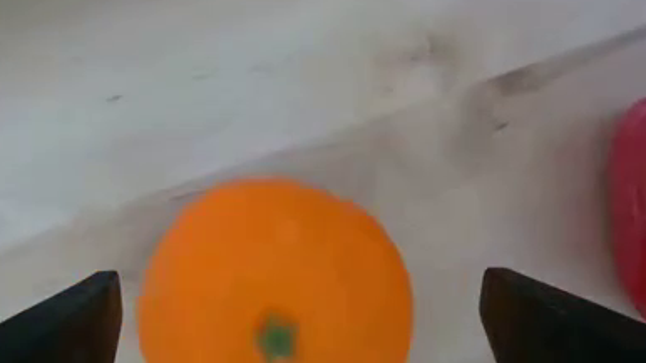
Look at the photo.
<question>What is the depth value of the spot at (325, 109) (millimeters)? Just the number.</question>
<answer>191</answer>
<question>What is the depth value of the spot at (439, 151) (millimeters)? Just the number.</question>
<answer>194</answer>
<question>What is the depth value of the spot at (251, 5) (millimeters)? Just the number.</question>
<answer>190</answer>
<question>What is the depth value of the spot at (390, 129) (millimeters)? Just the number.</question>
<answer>193</answer>
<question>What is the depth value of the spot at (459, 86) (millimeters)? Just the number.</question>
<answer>196</answer>
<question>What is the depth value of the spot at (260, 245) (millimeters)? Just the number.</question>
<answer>133</answer>
